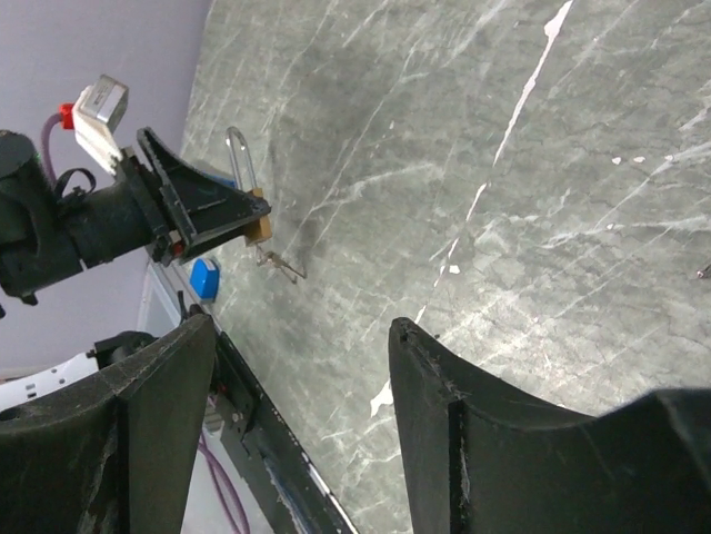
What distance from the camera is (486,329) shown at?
33.2cm

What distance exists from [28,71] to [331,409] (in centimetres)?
54.9

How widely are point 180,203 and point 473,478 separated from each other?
1.141 ft

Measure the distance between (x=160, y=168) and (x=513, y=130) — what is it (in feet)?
0.851

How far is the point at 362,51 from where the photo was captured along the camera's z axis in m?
0.413

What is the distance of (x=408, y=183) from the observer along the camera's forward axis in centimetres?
38.0

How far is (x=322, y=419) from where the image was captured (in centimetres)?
46.5

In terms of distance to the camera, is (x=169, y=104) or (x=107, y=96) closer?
(x=107, y=96)

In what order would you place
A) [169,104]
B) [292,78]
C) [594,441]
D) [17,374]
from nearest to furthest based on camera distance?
[594,441], [292,78], [169,104], [17,374]

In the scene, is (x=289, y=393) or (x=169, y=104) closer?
(x=289, y=393)

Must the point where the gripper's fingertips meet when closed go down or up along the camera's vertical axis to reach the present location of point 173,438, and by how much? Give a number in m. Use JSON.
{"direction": "down", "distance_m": 0.019}

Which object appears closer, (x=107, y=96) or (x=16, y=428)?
(x=16, y=428)

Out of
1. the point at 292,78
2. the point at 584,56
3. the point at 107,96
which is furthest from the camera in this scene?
the point at 292,78

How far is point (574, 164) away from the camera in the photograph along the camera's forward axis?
0.941 feet

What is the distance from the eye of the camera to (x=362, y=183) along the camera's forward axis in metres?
0.417

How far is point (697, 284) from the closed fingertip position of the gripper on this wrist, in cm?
20.7

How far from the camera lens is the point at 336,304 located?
448 mm

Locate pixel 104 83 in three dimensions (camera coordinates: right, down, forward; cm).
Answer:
(-20.6, -15.0, 37.8)

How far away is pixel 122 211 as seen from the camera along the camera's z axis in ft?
1.210

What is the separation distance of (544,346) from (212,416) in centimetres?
47.5

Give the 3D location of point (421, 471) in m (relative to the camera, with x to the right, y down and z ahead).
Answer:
(0.013, 0.042, 0.101)

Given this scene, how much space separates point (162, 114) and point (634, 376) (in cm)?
66.8

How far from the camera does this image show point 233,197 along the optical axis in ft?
1.347

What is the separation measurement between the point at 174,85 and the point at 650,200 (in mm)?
631

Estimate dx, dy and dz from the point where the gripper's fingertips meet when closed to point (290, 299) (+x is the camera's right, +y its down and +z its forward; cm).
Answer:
(-5.2, 1.6, 35.4)

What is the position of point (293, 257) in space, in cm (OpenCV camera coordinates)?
(-6.5, -1.0, 49.6)

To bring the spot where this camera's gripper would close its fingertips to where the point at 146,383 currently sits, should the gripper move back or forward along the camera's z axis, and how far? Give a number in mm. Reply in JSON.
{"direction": "back", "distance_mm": 61}
